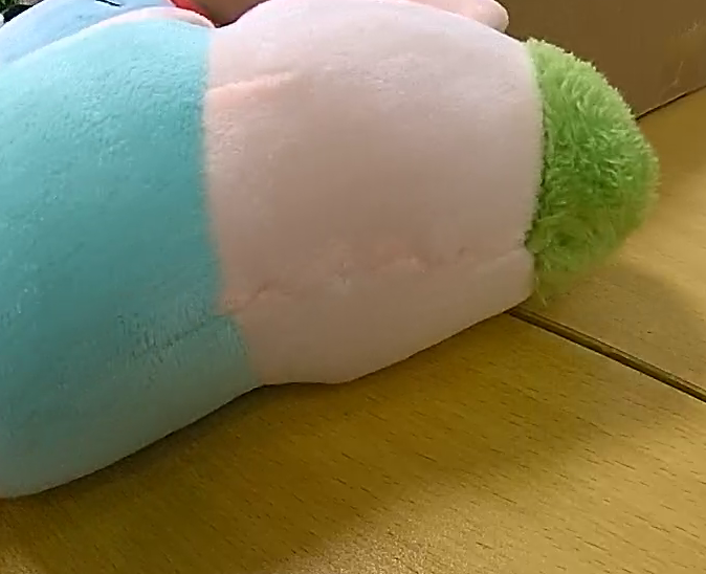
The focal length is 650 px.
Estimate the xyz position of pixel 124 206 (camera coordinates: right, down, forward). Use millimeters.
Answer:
(-38, -15, 104)

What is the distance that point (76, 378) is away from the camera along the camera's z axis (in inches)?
4.31

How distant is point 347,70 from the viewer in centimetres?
11.3

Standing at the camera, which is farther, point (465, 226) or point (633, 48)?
point (633, 48)

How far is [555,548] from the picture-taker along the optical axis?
0.374 ft

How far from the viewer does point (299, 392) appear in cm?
16.0

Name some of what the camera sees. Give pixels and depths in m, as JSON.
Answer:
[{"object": "wooden table", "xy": [598, 570], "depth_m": 0.108}]

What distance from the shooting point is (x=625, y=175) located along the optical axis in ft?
0.41

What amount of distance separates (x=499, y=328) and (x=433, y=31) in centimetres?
8.2

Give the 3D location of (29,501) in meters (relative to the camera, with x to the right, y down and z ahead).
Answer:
(-0.087, 0.048, 0.148)

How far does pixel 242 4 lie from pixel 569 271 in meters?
0.18

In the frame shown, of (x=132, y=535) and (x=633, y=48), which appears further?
(x=633, y=48)

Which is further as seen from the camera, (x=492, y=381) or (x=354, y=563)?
(x=492, y=381)

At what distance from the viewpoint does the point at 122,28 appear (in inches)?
4.73

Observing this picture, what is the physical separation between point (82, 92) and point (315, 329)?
0.07 m

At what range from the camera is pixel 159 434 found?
0.14 metres

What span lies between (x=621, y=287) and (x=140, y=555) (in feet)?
0.48

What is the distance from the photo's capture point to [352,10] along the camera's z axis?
0.12 m
